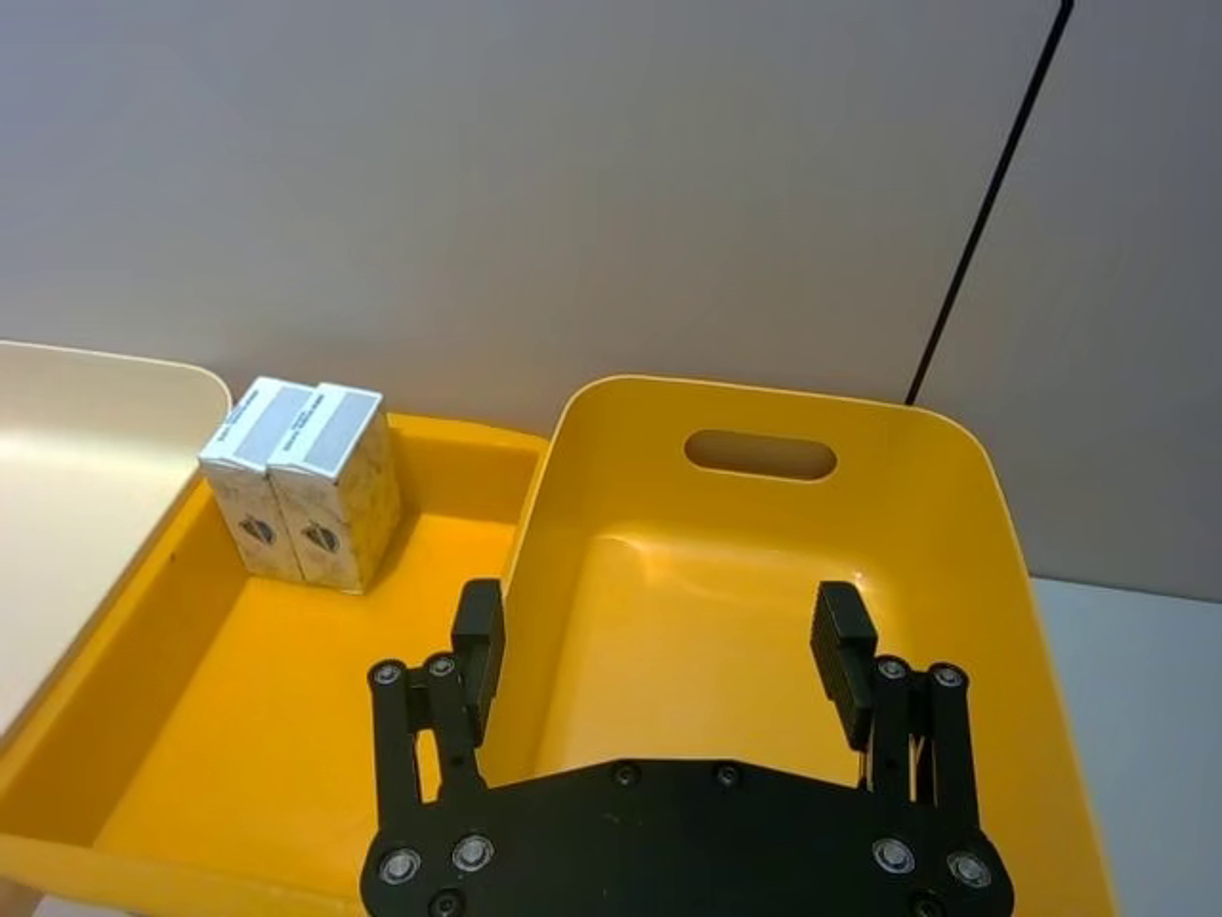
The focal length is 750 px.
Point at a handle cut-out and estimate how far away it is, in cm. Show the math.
Pixel: (718, 449)
Endpoints: (686, 445), (834, 464)
Size in pixels = sqrt((834 - 686)^2 + (464 - 445)^2) = 149 px
Physical size ≈ 8.0 cm
Distance from the camera = focal length * physical size / size in pixels = 750 * 8.0 / 149 = 40.3 cm
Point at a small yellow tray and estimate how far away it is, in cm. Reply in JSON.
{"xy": [188, 772], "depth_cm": 34.9}
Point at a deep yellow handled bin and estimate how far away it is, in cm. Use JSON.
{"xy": [694, 511], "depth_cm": 43.4}
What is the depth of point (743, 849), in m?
0.109
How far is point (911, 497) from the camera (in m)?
0.393
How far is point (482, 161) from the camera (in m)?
0.317
